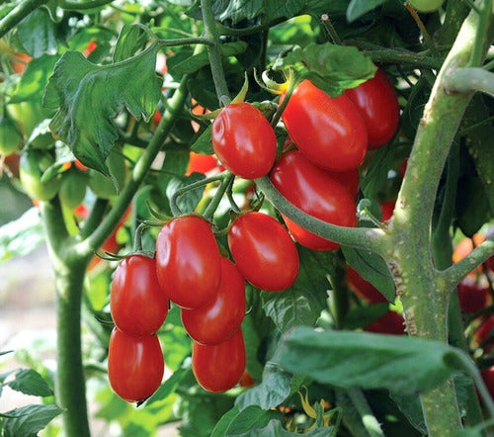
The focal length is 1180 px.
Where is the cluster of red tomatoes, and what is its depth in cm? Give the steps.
Pixel: (248, 233)
Endpoints: (115, 391), (378, 70)
Size in the image = √((378 - 115)² + (391 - 70)²) = 415 px
Actual size ≈ 22.0 cm
Depth = focal length × actual size / size in the image = 1180 × 22.0 / 415 = 62.6 cm
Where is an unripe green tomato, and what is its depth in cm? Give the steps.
Pixel: (35, 175)
Endpoints: (28, 150), (47, 200)
Size in the image = √((47 - 28)² + (200 - 150)²) = 53 px
Actual size ≈ 3.9 cm
Depth = focal length × actual size / size in the image = 1180 × 3.9 / 53 = 86.8 cm
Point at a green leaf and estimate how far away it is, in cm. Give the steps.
Pixel: (369, 359)
Endpoints: (280, 353), (455, 367)
Size in the image = √((455 - 280)² + (367 - 353)²) = 176 px
Actual size ≈ 7.0 cm
Depth = focal length × actual size / size in the image = 1180 × 7.0 / 176 = 46.9 cm
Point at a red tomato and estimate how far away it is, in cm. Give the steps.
Pixel: (312, 198)
Endpoints: (284, 155), (338, 246)
Size in the image = √((338 - 284)² + (246 - 155)²) = 106 px
Actual size ≈ 5.6 cm
Depth = focal length × actual size / size in the image = 1180 × 5.6 / 106 = 62.3 cm
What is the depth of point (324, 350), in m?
0.465
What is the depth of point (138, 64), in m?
0.635
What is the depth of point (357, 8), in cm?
57.9
